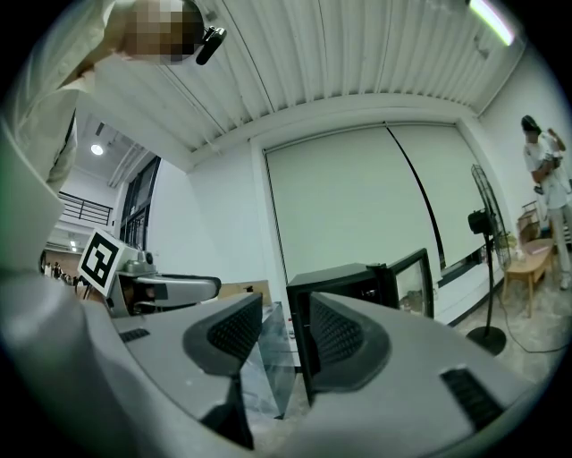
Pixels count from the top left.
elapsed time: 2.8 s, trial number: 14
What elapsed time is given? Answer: The elapsed time given is 2.8 s.
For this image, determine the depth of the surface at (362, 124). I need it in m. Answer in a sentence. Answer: The distance from the camera to the surface at (362, 124) is 1.39 metres.
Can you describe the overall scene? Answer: This is a wide fisheye view of a bright room with white walls, a ribbed white ceiling and large pale blinds. Gripper jaws fill the foreground, with a black box-like appliance just beyond them. A person with a blurred face is at the upper left, and another person stands at the far right near a fan and a wooden table or bench.
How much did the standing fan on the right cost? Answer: Can't tell from the photo.
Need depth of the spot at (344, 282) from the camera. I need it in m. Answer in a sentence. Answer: Looking through the camera, the spot at (344, 282) is about 0.45 metres away.
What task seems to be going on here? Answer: A gripper appears to be held near a black box-like appliance with its door open, perhaps to use or close it.
